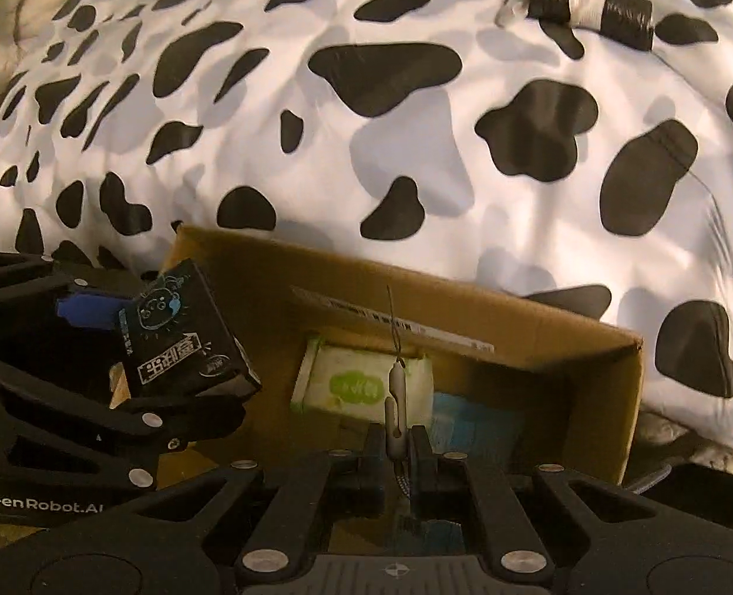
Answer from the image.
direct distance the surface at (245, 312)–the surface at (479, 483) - 26.8 centimeters
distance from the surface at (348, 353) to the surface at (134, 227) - 22.6 centimeters
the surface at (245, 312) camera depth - 32.0 centimeters
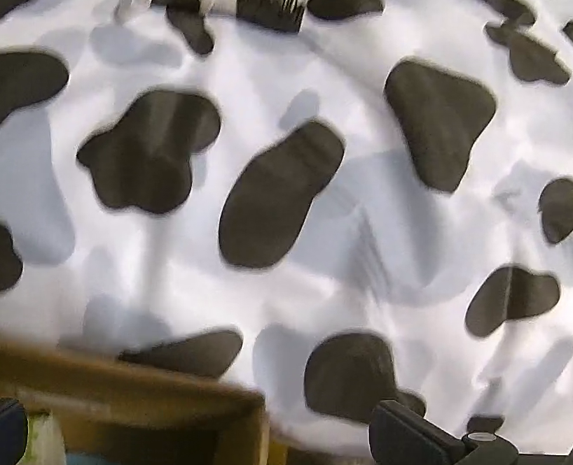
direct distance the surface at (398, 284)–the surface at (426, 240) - 2.6 centimeters
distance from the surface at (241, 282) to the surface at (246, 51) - 13.6 centimeters
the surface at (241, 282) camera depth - 24.1 centimeters
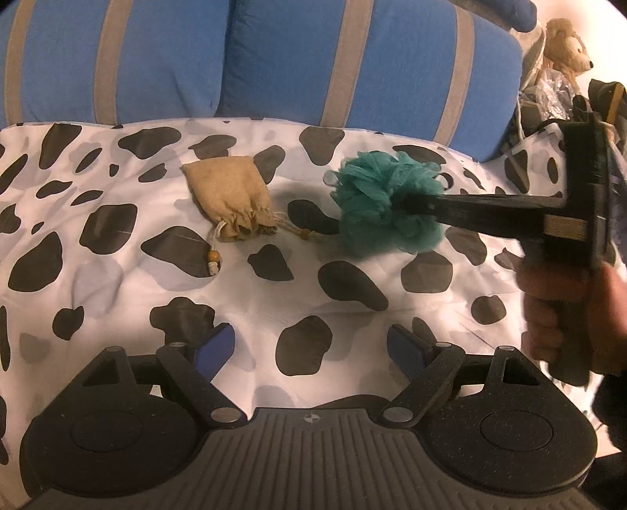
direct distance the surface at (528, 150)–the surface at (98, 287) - 75.8 centimeters
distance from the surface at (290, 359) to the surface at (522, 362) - 19.1 centimeters
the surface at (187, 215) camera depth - 29.6 centimeters
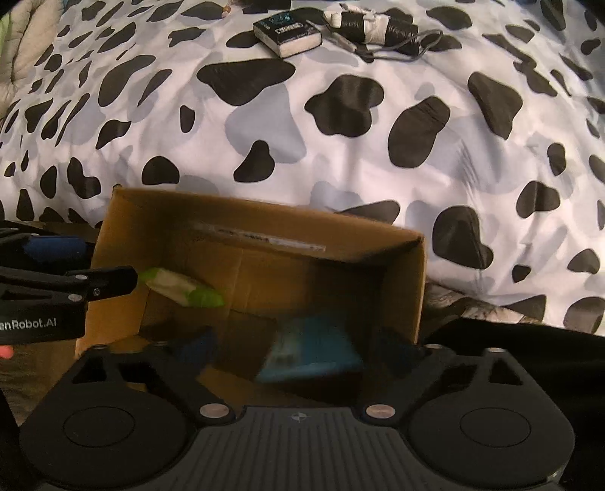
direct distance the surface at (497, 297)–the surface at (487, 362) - 24.0 centimeters
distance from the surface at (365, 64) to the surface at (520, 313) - 32.7 centimeters
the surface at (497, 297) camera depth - 25.3 centimeters
